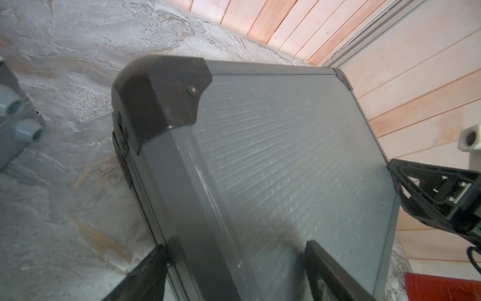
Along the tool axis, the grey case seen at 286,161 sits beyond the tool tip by 3.5 cm.
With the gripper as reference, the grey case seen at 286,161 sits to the right.
